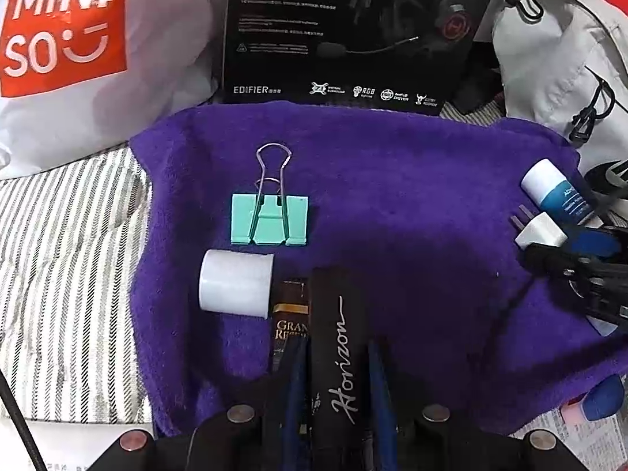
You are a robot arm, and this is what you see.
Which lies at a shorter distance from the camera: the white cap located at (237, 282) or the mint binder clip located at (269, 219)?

white cap

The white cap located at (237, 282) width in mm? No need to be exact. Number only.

31

